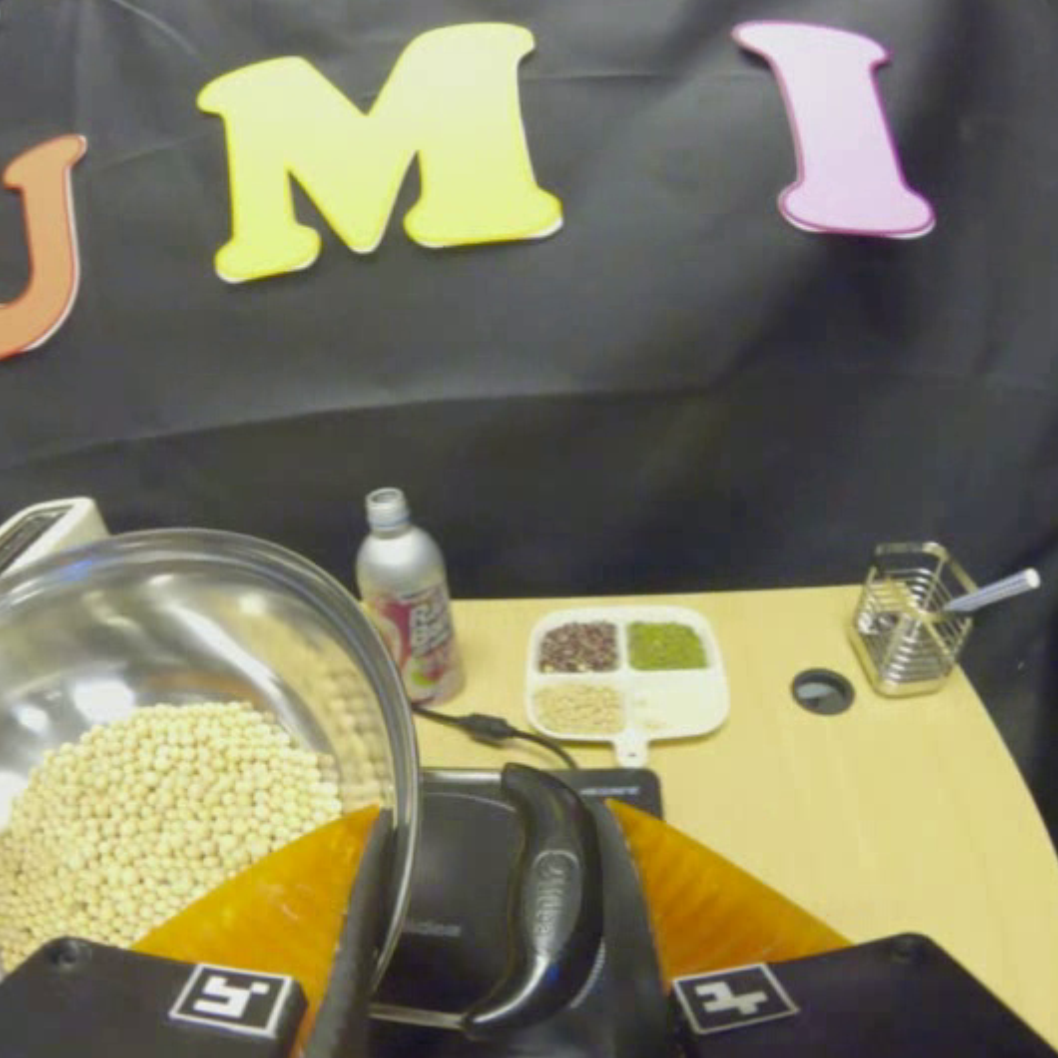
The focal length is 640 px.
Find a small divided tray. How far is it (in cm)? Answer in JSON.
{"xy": [675, 701], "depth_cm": 46.6}
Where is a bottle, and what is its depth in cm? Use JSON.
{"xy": [400, 551], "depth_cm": 44.7}
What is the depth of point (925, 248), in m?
0.472
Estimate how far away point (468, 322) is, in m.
0.603
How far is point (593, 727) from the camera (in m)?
0.455
